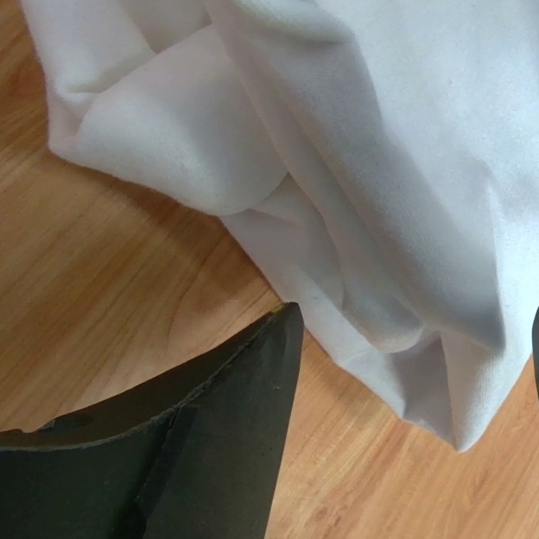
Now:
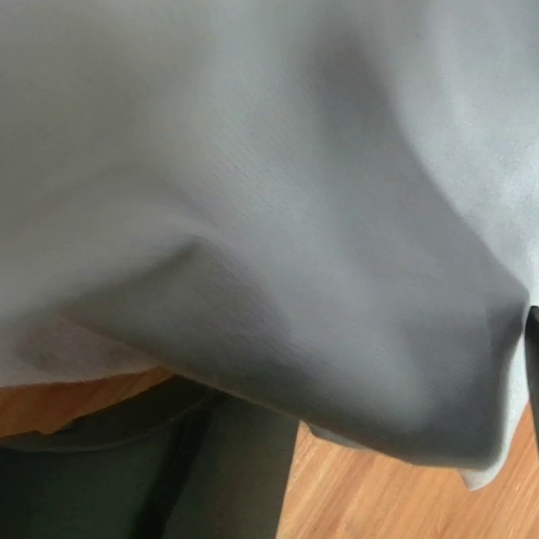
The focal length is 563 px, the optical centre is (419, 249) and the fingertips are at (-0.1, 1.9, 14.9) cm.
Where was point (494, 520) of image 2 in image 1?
[520, 493]
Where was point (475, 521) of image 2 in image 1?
[505, 484]
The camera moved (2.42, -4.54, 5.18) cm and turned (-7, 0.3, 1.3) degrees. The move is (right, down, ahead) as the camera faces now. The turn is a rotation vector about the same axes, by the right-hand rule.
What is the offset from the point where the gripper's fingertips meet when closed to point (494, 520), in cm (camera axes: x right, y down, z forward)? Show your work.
Same point in image 1: (520, 493)
Lens distortion: small
Without the rotation = (520, 493) rotated by (7, -0.3, -1.3) degrees = (517, 413)
Parallax in y = 413 - 520 = -107 px
Pixels from centre = 413 - 249 = 164 px
Depth = (focal length * move down - pixels from centre * move ahead) / parallax = (563 * (-4.54) - 164 * 5.18) / (-107) = (-2556.02 - 849.52) / (-107) = -3405.54 / (-107) = 31.8 cm
Right of the camera ≈ 4.3 cm
Down from the camera ≈ 15.5 cm
Offset = (right, down, depth) - fingertips = (4.3, 15.5, 31.8) - (-0.1, 1.9, 14.9) = (4.4, 13.6, 16.9) cm
Is that point where the fingertips would close? no
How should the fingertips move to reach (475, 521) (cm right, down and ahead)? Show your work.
Same point in image 1: (505, 484)
Lens distortion: small
Without the rotation = (505, 484) rotated by (7, -0.3, -1.3) degrees = (503, 405)
Parallax in y = 405 - 521 = -116 px
Pixels from centre = 405 - 249 = 156 px
Depth = (focal length * move down - pixels from centre * move ahead) / parallax = (563 * (-4.54) - 156 * 5.18) / (-116) = (-2556.02 - 808.08) / (-116) = -3364.1 / (-116) = 29.0 cm
Right of the camera = (x - centre x) * depth / focal length = (475 - 419) * 29.0 / 563 = 2.9 cm
Down from the camera = (y - centre y) * depth / focal length = (521 - 249) * 29.0 / 563 = 14.0 cm
Offset = (right, down, depth) - fingertips = (2.9, 14.0, 29.0) - (-0.1, 1.9, 14.9) = (3.0, 12.1, 14.1) cm
Is that point where the fingertips would close? no
